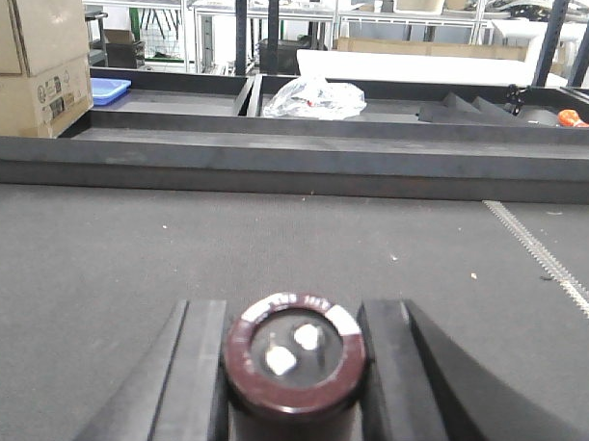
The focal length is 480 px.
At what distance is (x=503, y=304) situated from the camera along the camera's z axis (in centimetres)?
54.1

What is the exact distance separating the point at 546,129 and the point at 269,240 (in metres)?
0.71

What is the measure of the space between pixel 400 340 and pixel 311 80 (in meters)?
1.42

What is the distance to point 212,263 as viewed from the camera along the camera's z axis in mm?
585

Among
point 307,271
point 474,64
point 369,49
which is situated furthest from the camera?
point 369,49

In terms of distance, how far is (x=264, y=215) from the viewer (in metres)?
0.70

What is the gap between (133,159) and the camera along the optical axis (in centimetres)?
72.8

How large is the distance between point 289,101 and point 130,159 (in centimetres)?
73.6

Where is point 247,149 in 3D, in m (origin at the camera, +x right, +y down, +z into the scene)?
(-0.072, -0.109, 0.721)

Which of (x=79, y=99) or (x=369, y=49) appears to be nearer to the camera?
(x=79, y=99)

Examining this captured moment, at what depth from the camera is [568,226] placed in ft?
2.33

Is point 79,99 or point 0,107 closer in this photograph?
point 0,107

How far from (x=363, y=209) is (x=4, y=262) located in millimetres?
482

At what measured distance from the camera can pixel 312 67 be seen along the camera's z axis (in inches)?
75.91

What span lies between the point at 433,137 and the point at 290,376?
3.146 feet

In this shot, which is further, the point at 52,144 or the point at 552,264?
the point at 52,144

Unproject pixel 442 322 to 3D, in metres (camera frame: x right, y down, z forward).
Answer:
(0.158, 0.108, 0.511)

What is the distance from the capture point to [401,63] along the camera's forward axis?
2074mm

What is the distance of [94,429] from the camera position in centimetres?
7.8

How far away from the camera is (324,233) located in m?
0.66

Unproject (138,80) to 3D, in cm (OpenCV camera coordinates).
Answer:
(-55.0, -49.6, 166.4)

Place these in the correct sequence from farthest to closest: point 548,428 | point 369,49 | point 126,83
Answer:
point 369,49 → point 126,83 → point 548,428

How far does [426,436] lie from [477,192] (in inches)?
29.27
